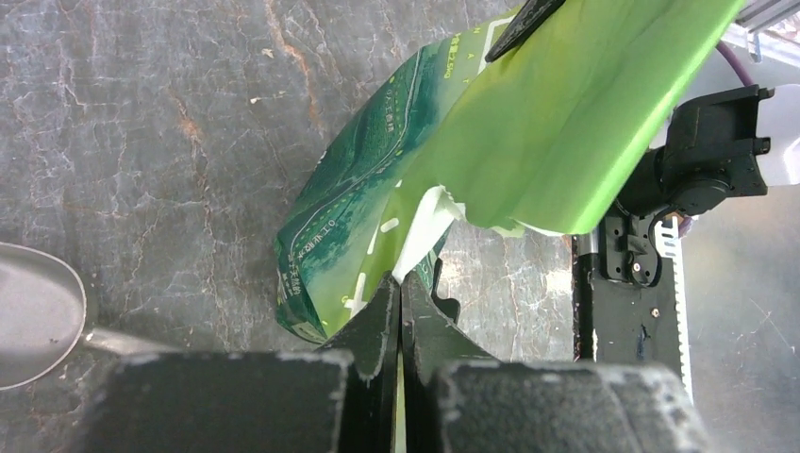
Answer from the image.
The gap from the gripper tips to the grey metal scoop near (x=42, y=294) is around 0.273 m.
